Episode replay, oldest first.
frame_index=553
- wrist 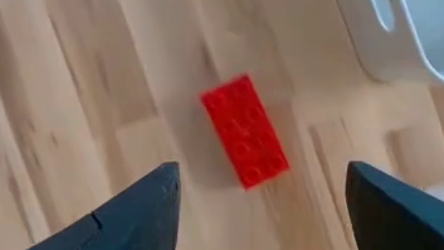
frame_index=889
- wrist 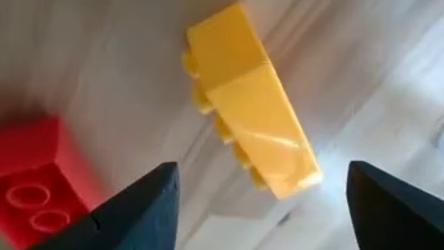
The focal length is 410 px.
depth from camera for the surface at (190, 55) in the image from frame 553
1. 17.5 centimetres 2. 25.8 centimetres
2. 25.8 centimetres
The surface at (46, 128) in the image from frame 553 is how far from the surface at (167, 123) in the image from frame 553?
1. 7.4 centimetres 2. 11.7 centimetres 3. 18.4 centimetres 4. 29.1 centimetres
1. 7.4 centimetres
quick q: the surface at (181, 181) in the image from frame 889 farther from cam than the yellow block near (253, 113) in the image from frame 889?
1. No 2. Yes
2. Yes
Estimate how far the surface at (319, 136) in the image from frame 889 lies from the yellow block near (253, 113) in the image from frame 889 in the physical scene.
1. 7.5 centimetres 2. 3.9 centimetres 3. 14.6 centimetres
1. 7.5 centimetres
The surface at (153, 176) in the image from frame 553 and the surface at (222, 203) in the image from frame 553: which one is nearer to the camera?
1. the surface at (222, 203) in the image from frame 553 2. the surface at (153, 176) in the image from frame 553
2. the surface at (153, 176) in the image from frame 553
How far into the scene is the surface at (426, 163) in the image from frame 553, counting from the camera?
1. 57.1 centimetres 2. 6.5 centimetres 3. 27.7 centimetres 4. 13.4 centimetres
3. 27.7 centimetres
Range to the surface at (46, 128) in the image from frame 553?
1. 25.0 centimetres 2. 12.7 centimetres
1. 25.0 centimetres
